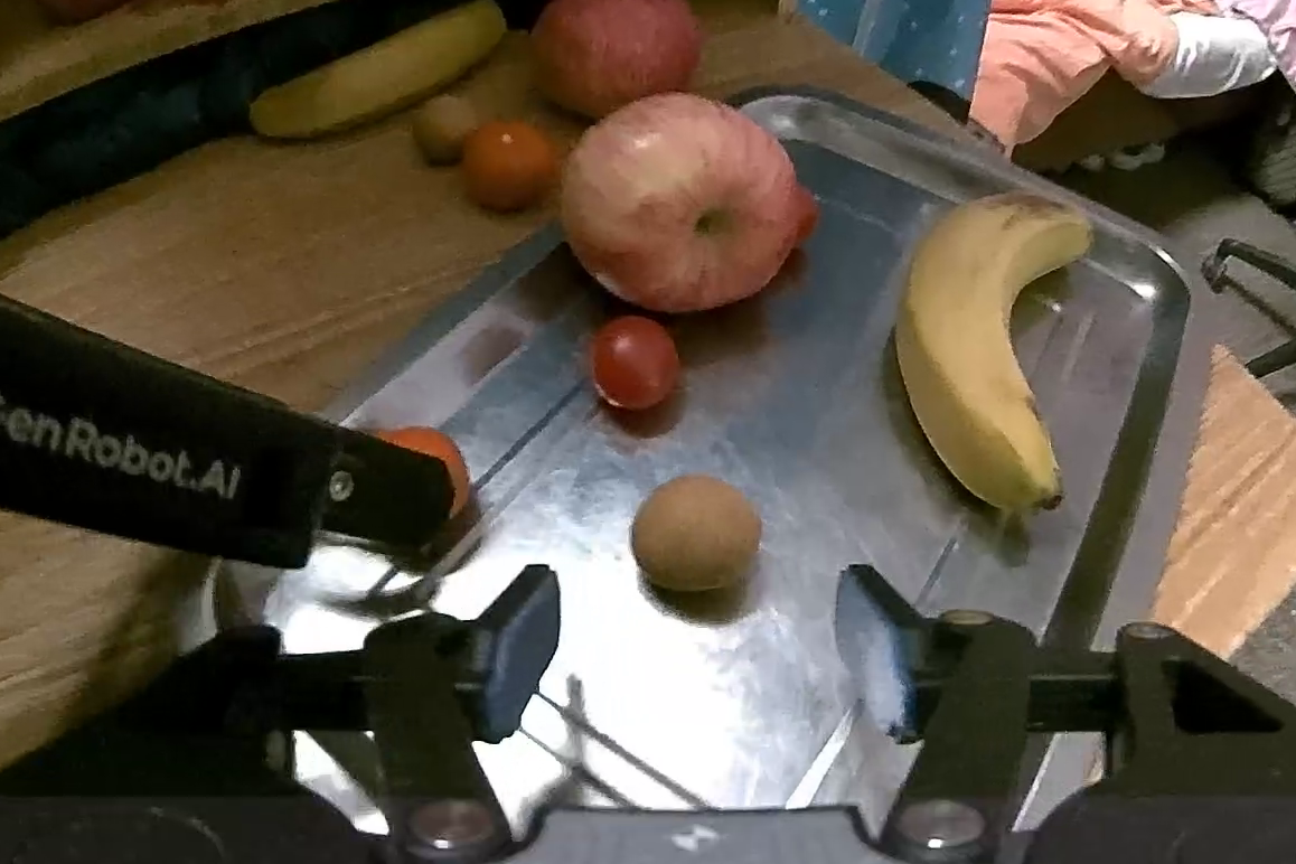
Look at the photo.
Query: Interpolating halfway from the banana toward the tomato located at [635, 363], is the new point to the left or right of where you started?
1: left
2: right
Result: 1
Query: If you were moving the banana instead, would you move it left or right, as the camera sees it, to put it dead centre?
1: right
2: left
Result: 2
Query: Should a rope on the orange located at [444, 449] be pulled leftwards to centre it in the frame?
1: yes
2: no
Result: 2
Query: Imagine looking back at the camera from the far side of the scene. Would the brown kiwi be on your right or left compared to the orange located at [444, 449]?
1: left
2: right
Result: 1
